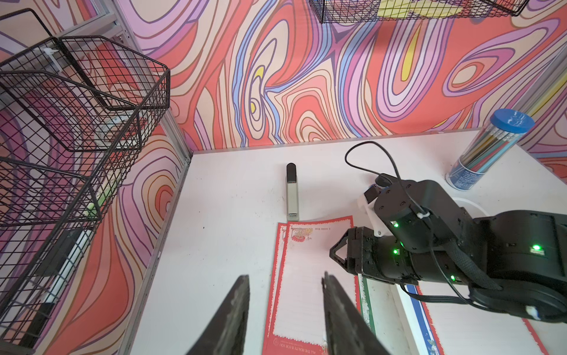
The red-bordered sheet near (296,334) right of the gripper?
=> yes
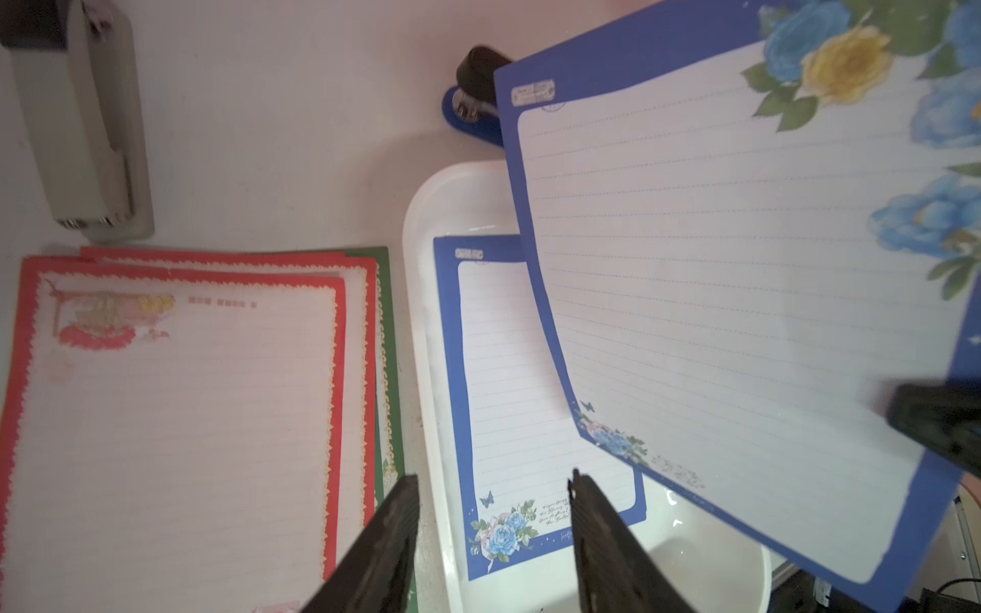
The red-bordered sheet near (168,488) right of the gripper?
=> no
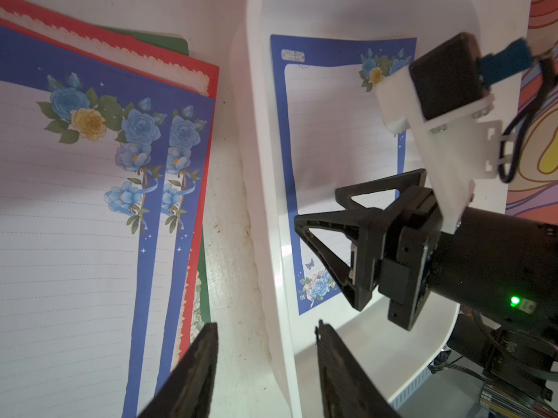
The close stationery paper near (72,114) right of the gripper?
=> no
